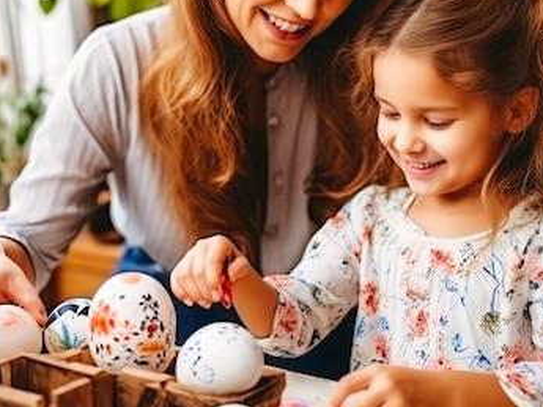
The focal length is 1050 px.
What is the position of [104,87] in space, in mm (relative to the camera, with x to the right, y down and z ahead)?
(-283, -197, 1759)

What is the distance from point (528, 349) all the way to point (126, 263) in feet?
2.64

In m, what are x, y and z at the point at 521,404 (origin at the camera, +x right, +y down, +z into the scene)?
(0.26, 0.21, 1.14)

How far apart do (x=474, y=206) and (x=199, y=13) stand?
523 mm

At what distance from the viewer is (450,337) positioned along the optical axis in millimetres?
1429

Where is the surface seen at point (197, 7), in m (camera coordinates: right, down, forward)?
(-0.12, -0.31, 1.62)

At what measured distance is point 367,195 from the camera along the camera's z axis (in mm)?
1560

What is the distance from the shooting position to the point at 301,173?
1.85 metres

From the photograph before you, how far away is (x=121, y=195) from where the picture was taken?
1889 millimetres

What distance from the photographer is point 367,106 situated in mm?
1631

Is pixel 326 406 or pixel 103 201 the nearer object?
pixel 326 406

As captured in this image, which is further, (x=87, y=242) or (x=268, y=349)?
(x=87, y=242)

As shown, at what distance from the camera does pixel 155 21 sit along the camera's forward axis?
1829 millimetres

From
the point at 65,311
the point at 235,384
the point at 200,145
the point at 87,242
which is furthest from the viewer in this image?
the point at 87,242

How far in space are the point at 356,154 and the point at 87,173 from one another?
453 millimetres

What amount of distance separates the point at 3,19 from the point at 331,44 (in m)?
1.42

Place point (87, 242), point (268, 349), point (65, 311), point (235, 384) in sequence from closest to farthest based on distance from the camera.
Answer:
point (235, 384)
point (65, 311)
point (268, 349)
point (87, 242)

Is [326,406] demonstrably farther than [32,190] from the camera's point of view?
No

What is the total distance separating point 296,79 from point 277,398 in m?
0.91

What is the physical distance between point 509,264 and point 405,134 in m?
0.22

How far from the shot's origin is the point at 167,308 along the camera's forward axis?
1092 mm

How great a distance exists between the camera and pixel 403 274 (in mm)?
1470

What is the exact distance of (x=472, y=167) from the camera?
1.38 m
